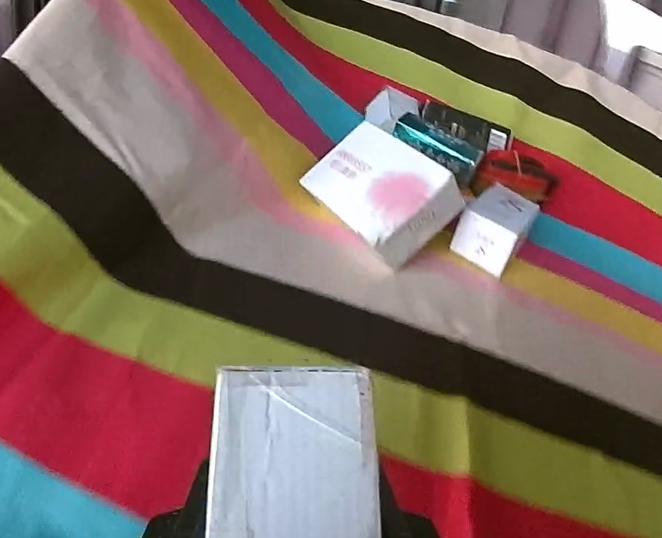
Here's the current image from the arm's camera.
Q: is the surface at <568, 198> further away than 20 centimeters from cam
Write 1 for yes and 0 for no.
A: 1
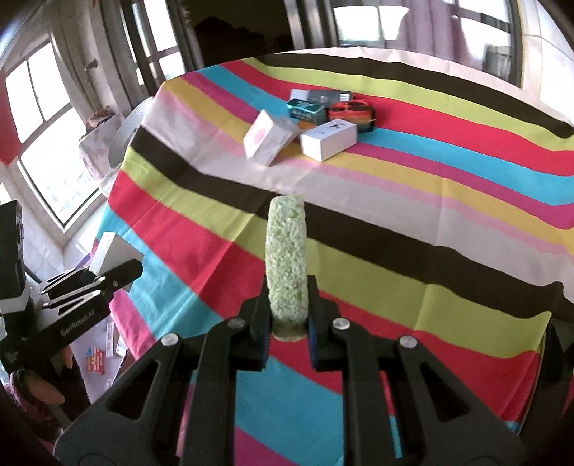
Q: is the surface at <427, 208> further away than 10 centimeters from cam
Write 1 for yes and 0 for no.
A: 1
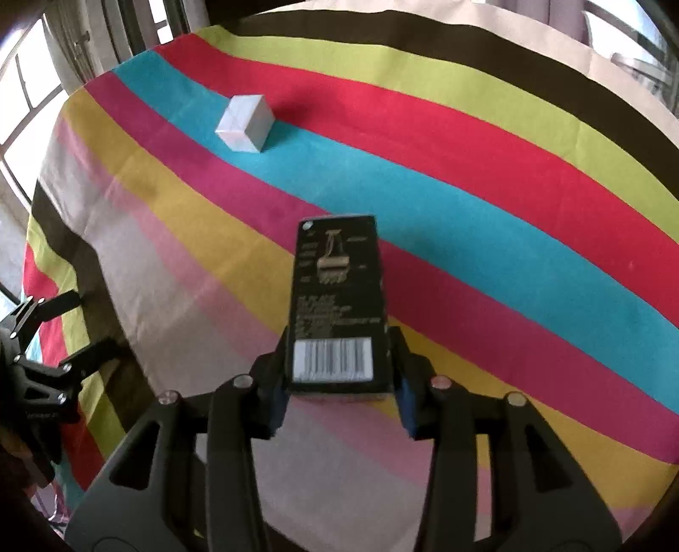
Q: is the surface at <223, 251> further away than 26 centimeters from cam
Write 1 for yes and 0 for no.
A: 0
